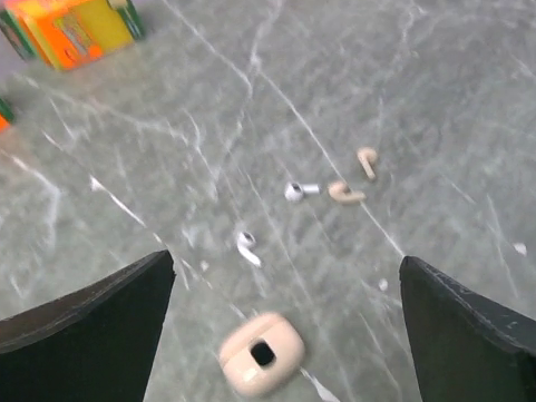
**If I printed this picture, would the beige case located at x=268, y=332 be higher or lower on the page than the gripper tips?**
lower

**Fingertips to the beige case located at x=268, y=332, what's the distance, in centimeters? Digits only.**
15

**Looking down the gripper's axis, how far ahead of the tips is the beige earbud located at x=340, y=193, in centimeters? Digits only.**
17

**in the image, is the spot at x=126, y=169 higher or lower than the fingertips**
higher

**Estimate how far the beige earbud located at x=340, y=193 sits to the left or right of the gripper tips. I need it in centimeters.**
4 to the right

